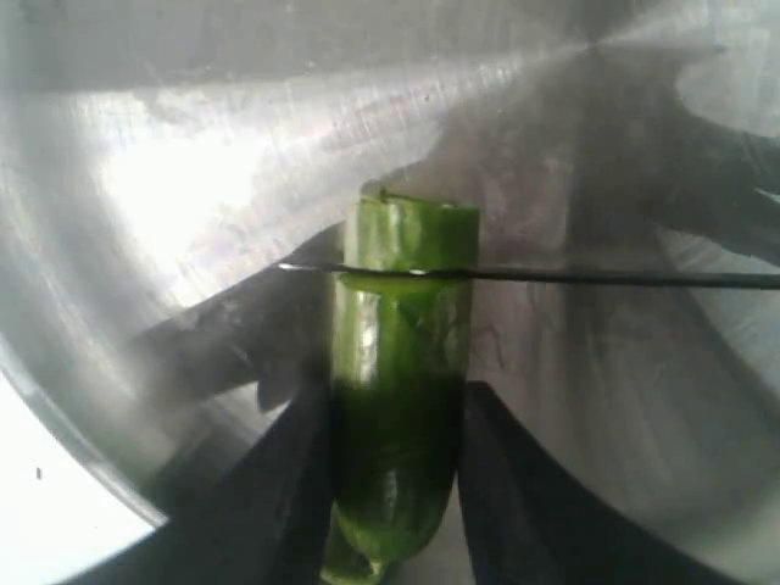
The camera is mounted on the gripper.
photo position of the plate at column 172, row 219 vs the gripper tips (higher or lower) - higher
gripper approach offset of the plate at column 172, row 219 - 1.2 cm
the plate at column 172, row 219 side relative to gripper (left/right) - left
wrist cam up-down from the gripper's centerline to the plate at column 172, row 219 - up: 3.9 cm
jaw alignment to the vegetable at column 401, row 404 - right: 0.1 cm, then up: 1.5 cm
